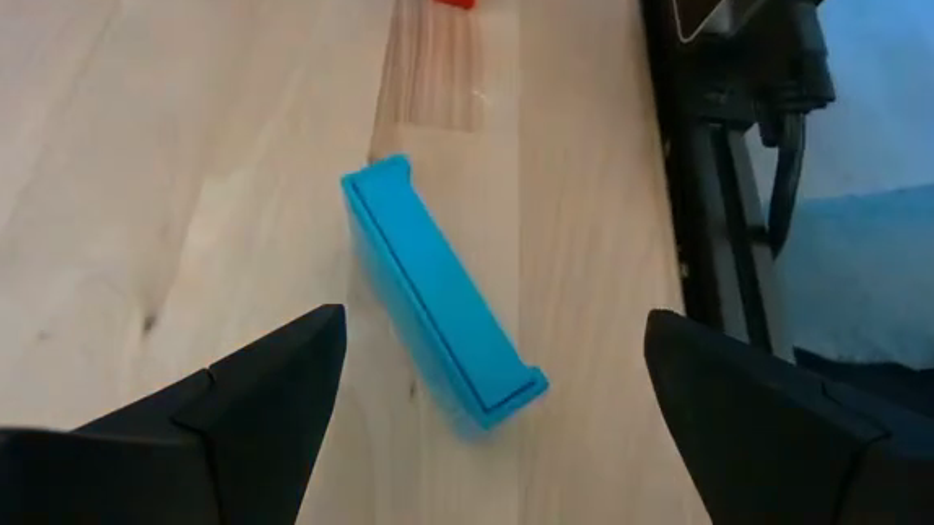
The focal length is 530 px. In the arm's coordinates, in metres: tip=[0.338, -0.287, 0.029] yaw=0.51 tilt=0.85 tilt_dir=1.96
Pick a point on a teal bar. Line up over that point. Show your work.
Teal bar: at (440, 293)
Where the gripper would land: (492, 329)
Offset right in the picture: about -0.011 m
Offset up in the picture: about 0.006 m
Picture right, in the arm's axes = (cos(yaw), sin(yaw)) = (cos(0.51), sin(0.51)) = (0.873, 0.488)
Picture up, in the arm's axes = (-sin(yaw), cos(yaw)) = (-0.488, 0.873)
Move = offset right * picture right + offset up * picture up = -0.011 * (0.873, 0.488) + 0.006 * (-0.488, 0.873) = (-0.013, 0.000) m
Goal = tip + move = (0.338, -0.287) + (-0.013, 0.000) = (0.325, -0.287) m
Distance to move = sqrt((-0.013)^2 + 0.000^2) = 0.013 m
Lined up before moving (within 0.02 m)? 0.013 < 0.02, so yes
